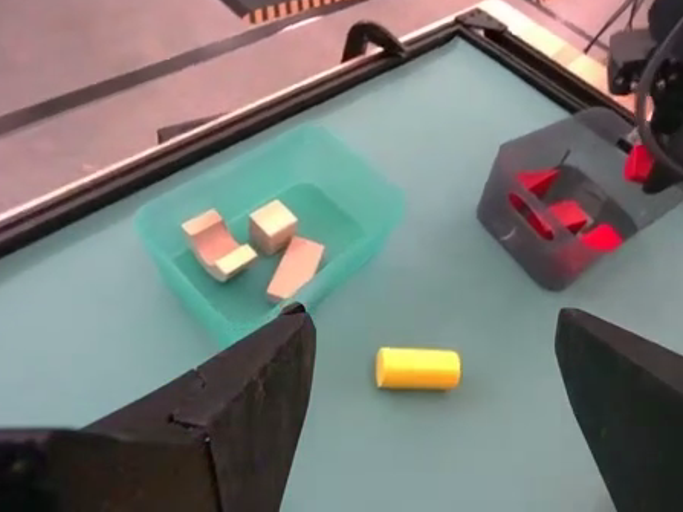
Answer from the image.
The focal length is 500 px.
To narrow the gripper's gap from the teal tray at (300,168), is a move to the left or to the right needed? left
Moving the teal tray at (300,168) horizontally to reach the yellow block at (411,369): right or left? right
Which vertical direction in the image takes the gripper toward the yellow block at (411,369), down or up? down
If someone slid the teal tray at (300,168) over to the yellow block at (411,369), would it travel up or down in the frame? down
